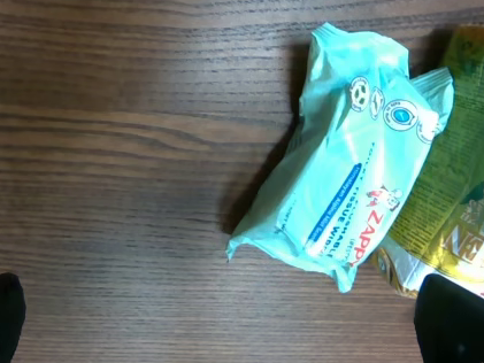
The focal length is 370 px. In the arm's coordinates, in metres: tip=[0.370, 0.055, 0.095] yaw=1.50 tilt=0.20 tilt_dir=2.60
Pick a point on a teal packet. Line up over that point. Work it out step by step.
Teal packet: at (332, 194)
Going straight down, the gripper lands at: (192, 172)
Gap right in the picture ≈ 0.063 m
Gap up in the picture ≈ -0.002 m
Picture right, in the arm's axes = (cos(yaw), sin(yaw)) = (cos(1.50), sin(1.50)) = (0.071, 0.997)
Picture up, in the arm's axes = (-sin(yaw), cos(yaw)) = (-0.997, 0.071)
Move = gap right · picture right + gap up · picture up = 0.063 · (0.071, 0.997) + (-0.002) · (-0.997, 0.071) = (0.006, 0.063) m
Goal = tip + move = (0.370, 0.055) + (0.006, 0.063) = (0.376, 0.118) m
Distance to move = √(0.006² + 0.063²) = 0.063 m
Lined up already (within 0.02 m)? 0.063 ≥ 0.02, so no
